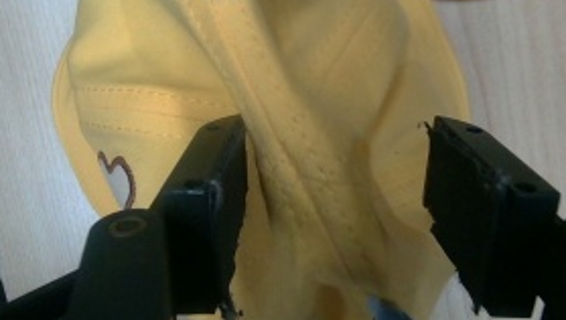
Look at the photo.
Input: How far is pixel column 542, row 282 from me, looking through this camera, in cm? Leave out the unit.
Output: 7.4
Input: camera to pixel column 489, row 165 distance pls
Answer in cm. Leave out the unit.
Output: 7.7
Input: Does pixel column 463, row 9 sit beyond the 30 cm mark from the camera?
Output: Nope
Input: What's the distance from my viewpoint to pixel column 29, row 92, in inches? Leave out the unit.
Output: 8.1
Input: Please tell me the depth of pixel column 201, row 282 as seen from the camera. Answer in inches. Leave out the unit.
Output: 3.1
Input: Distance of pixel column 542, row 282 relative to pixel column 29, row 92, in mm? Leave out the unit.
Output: 216
